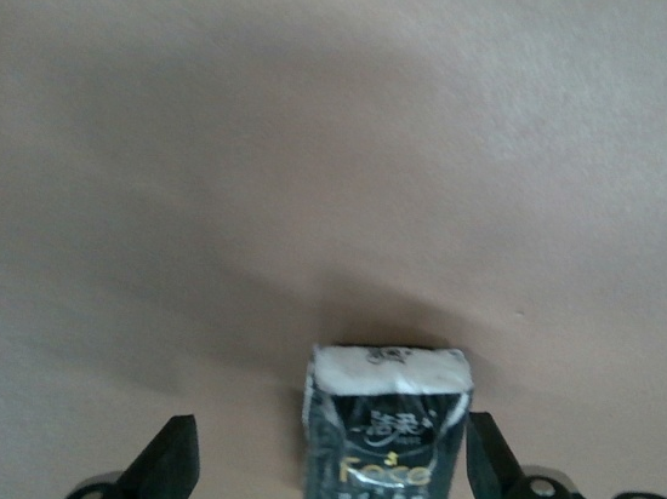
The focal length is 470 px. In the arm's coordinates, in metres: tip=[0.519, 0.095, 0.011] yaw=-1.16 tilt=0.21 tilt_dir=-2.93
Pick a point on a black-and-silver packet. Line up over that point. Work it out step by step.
Black-and-silver packet: pixel (387, 445)
Where the gripper would land: (332, 423)
Gap right in the image ≈ 0.019 m
Gap up in the image ≈ 0.005 m (measured parallel to the ground, though from here the point appears below the landing spot)
Image right, in the arm's axes = (cos(yaw), sin(yaw)) = (cos(-1.16), sin(-1.16)) = (0.399, -0.917)
Image up, in the arm's axes = (-sin(yaw), cos(yaw)) = (0.917, 0.399)
Move = gap right × image right + gap up × image up = 0.019 × (0.399, -0.917) + 0.005 × (0.917, 0.399) = (0.012, -0.015) m
Goal = tip + move = (0.519, 0.095) + (0.012, -0.015) = (0.531, 0.080) m
Length of the move = √(0.012² + (-0.015)²) = 0.019 m
Lined up already (within 0.02 m)? 0.019 < 0.02, so yes
